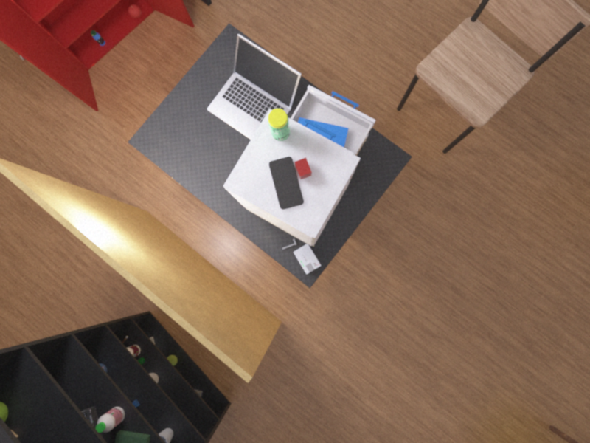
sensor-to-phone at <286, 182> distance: 4ft
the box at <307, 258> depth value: 5ft
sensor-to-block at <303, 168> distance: 4ft
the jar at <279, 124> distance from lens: 4ft
